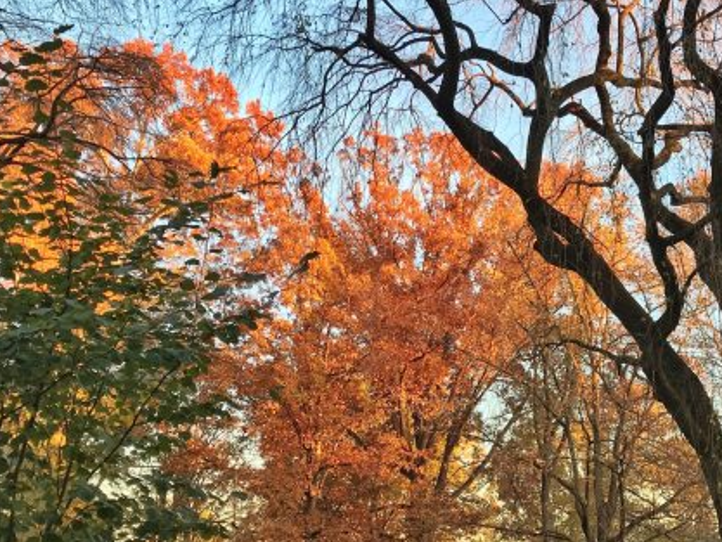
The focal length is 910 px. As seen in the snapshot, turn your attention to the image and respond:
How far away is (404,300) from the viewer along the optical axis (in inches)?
559

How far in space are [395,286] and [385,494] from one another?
10.7 ft

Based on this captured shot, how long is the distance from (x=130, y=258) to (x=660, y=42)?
13.3 ft

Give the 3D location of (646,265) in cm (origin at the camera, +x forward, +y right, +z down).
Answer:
(1190, 378, -7)

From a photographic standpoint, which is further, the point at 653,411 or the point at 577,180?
the point at 653,411

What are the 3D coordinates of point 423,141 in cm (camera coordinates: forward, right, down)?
(1386, 96, -198)

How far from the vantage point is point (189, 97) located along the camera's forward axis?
14633mm

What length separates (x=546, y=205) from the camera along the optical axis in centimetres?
726

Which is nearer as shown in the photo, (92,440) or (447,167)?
(92,440)

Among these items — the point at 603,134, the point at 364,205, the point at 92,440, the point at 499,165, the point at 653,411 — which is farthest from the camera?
the point at 364,205

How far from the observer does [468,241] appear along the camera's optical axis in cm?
1527

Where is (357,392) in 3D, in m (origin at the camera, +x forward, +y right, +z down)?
(13.99, -0.05, 1.85)

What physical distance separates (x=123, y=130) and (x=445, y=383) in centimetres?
895

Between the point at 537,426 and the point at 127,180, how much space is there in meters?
8.55

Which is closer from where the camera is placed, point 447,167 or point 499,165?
point 499,165

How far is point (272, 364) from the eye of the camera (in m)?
13.6

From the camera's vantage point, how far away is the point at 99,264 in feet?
10.5

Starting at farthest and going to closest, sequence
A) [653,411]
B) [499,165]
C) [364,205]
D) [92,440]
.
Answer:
[364,205]
[653,411]
[499,165]
[92,440]

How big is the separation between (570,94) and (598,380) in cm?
665

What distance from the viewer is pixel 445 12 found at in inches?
284

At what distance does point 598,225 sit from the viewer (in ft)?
36.5

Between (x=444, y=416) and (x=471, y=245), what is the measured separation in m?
2.94

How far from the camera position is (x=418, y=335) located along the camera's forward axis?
1431cm
